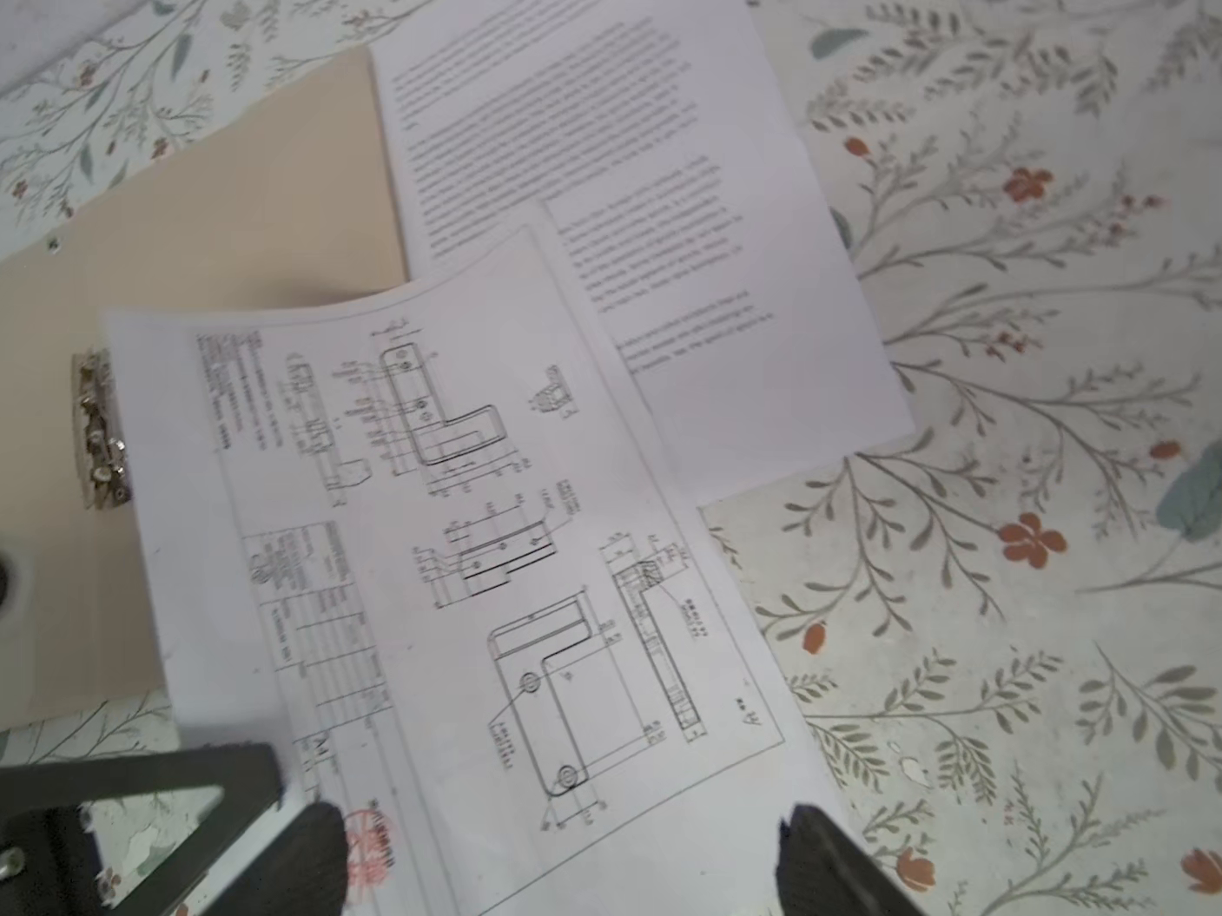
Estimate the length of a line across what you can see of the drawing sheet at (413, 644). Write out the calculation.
True span ≈ 19.7 cm
Edge pixels: (192, 746), (697, 515)
Apparent span = sqrt((697 - 192)^2 + (746 - 515)^2) = 555 px
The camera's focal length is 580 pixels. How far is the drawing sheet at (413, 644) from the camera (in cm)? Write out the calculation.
Depth = focal length * true span / apparent span = 580 * 19.7 / 555 = 20.6 cm
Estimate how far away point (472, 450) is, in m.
0.279
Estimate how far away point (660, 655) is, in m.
0.242
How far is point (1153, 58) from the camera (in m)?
0.214
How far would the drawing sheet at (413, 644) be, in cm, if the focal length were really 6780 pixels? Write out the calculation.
Depth = focal length * true span / apparent span = 6780 * 19.7 / 555 = 240.7 cm
